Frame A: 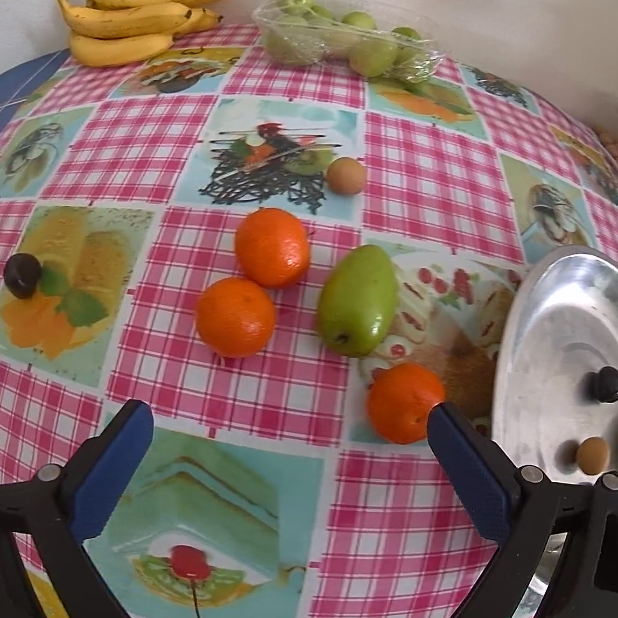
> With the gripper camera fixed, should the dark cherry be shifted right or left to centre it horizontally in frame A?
right
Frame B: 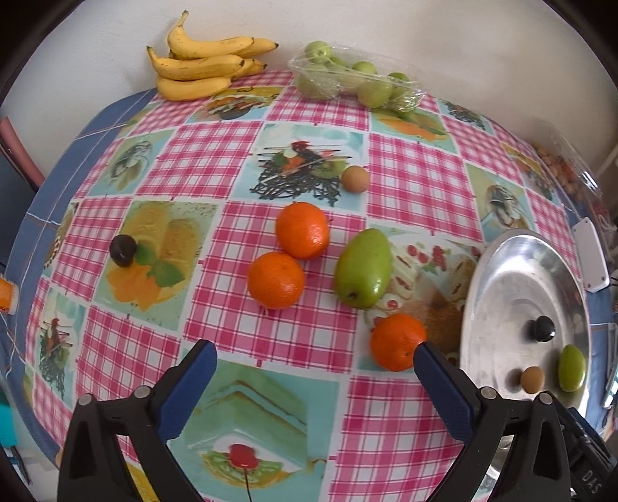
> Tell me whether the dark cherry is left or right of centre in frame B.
left
